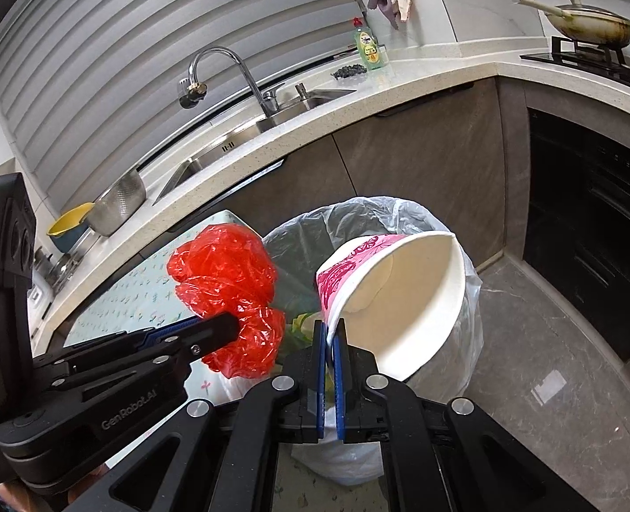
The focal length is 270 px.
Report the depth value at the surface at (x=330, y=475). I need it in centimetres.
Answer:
21.0
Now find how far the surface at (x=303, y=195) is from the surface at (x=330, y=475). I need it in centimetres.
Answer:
51.4
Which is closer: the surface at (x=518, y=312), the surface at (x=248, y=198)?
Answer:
surface at (x=248, y=198)
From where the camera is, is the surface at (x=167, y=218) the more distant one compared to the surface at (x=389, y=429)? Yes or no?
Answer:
yes
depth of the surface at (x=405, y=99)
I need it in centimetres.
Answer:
49.6
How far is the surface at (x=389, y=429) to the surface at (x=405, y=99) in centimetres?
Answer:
60.5
